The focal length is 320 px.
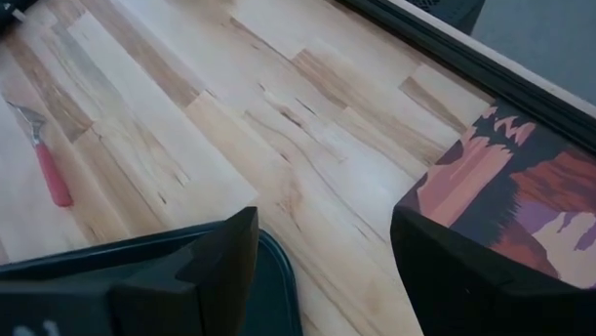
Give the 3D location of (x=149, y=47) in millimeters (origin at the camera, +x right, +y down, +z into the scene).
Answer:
(-202, -164, 432)

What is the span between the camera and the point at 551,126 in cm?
28.4

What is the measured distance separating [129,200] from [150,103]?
0.411ft

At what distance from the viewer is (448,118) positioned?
315mm

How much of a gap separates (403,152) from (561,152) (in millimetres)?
132

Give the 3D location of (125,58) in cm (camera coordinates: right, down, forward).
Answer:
(-23.7, -15.1, 43.4)

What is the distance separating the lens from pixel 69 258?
0.327m

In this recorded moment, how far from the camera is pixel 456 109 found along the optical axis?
0.316 m

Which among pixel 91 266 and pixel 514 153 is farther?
pixel 91 266

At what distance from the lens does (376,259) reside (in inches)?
11.31

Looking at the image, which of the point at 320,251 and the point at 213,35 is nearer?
the point at 320,251

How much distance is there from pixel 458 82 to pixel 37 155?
20.15 inches

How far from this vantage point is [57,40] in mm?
476

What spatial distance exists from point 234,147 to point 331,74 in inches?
5.31

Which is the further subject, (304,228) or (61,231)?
(61,231)

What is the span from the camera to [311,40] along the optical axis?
379 mm

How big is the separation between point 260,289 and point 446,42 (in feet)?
1.007

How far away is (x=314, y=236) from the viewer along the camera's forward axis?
0.305 meters

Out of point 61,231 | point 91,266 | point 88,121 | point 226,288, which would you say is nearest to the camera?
point 226,288

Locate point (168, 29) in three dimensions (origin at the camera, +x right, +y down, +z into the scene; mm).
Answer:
(-178, -190, 435)

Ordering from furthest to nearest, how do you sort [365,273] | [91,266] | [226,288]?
[91,266], [365,273], [226,288]

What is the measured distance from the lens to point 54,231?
0.367 meters

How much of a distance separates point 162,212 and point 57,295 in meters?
0.335
